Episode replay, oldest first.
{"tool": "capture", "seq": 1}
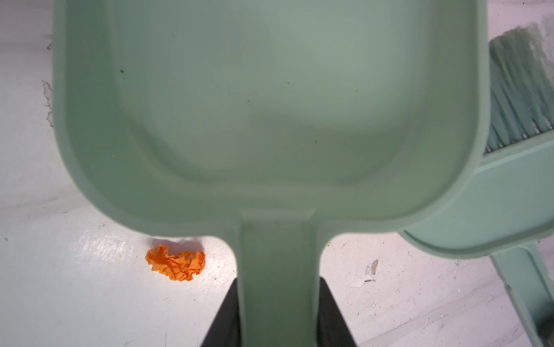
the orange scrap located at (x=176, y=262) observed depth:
20.1cm.
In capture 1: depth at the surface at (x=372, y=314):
31.2cm.
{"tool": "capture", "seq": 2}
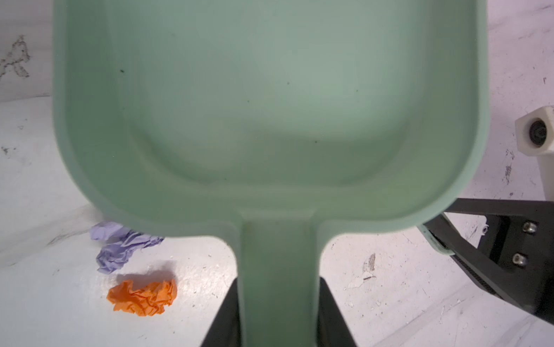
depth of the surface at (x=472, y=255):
16.6cm.
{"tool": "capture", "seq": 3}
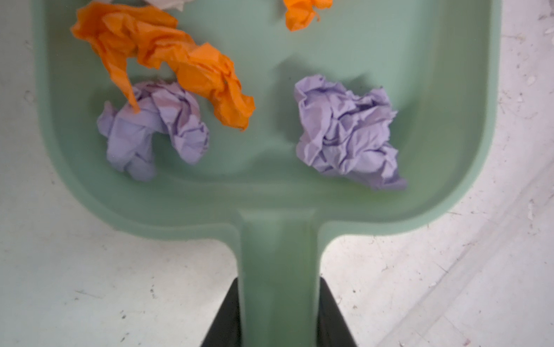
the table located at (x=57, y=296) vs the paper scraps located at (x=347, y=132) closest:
The paper scraps.
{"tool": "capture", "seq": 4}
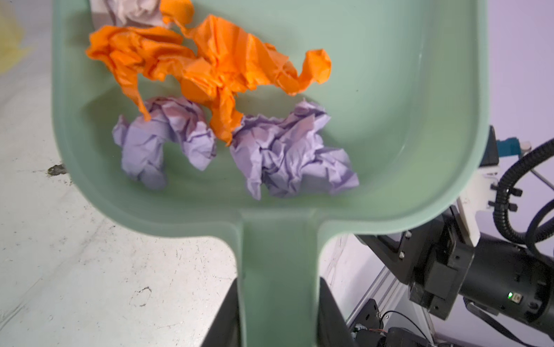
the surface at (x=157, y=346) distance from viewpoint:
31.7cm.
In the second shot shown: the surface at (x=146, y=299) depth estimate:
18.8cm.
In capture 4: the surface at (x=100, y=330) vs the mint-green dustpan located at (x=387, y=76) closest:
The mint-green dustpan located at (x=387, y=76).
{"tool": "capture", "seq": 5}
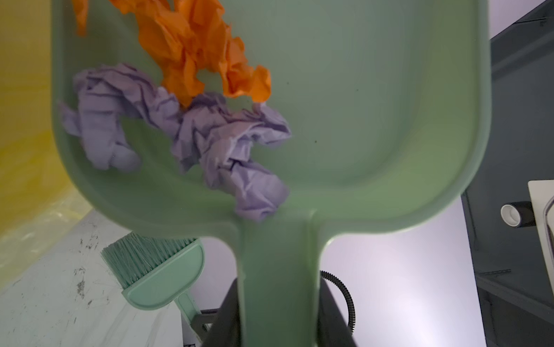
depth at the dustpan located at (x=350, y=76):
9.3cm.
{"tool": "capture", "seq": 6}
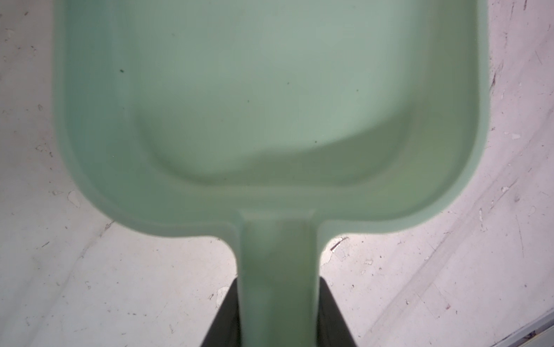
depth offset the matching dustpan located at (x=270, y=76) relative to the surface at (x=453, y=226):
-12.7cm.
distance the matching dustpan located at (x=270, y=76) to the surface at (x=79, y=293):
20.7cm.
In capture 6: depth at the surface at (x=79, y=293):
18.5cm.
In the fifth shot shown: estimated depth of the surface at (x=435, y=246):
77.4cm.
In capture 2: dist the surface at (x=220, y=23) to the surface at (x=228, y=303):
9.6cm.
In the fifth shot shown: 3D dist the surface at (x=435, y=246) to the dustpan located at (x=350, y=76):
87.0cm.
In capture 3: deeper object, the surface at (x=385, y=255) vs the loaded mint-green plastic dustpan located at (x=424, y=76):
The surface at (x=385, y=255).
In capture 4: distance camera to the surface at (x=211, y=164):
9.9cm.
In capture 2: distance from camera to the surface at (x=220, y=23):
9.1cm.
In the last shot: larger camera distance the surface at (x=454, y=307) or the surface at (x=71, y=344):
The surface at (x=454, y=307).
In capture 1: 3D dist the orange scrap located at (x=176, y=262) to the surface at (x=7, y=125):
14.2cm.
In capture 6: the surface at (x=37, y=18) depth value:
15.1cm.
